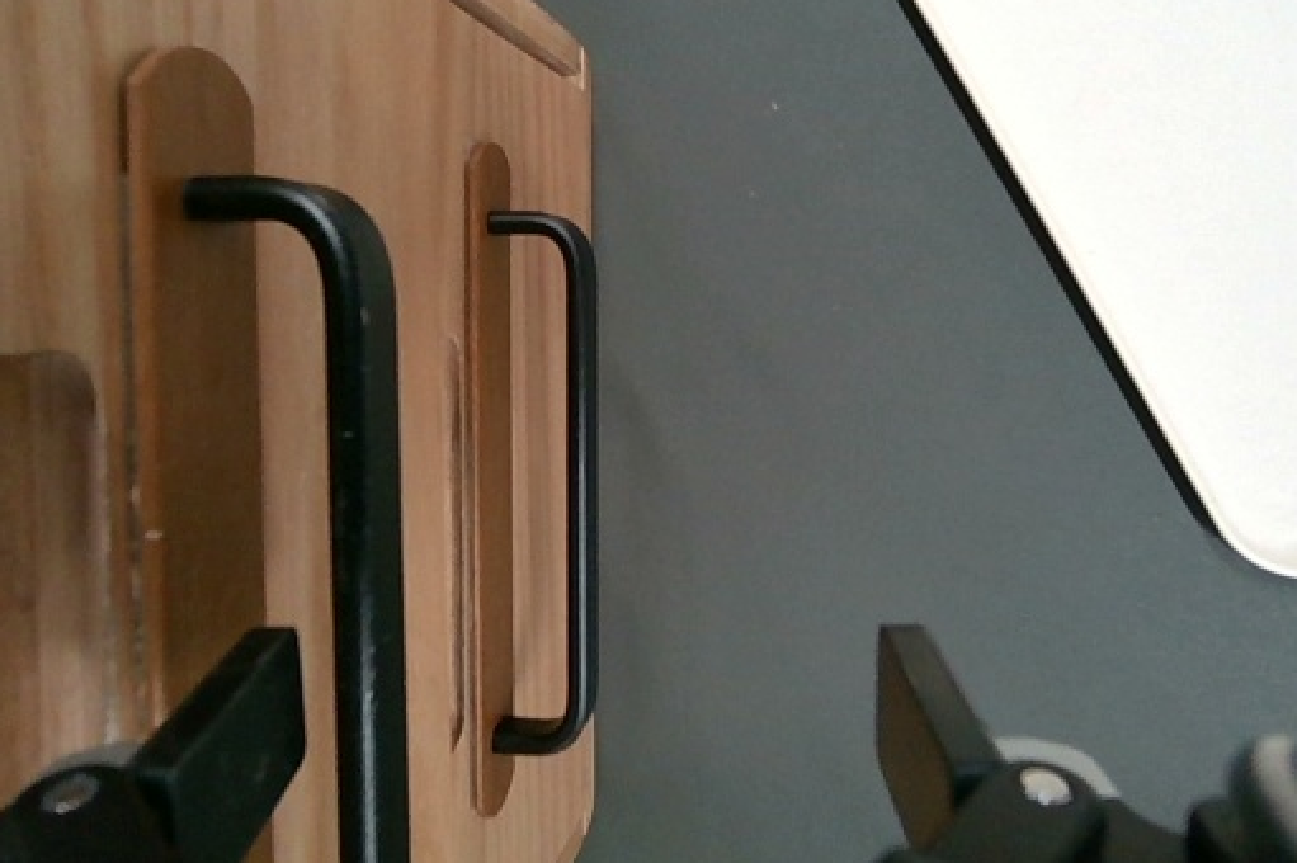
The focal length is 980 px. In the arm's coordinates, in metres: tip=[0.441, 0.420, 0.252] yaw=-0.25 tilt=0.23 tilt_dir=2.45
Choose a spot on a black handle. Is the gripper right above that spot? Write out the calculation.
Black handle: pixel (519, 737)
Where the gripper would land: (753, 411)
Error right in the picture ~ -0.061 m
Error up in the picture ~ -0.085 m
Picture right, in the arm's axes = (cos(yaw), sin(yaw)) = (cos(-0.25), sin(-0.25)) = (0.969, -0.247)
Picture up, in the arm's axes = (-sin(yaw), cos(yaw)) = (0.247, 0.969)
Move = error right * picture right + error up * picture up = -0.061 * (0.969, -0.247) + (-0.085) * (0.247, 0.969) = (-0.080, -0.067) m
Goal = tip + move = (0.441, 0.420) + (-0.080, -0.067) = (0.361, 0.353) m
Distance to move = sqrt((-0.080)**2 + (-0.067)**2) = 0.104 m
Lined up (within 0.02 m)? 0.104 >= 0.02, so no
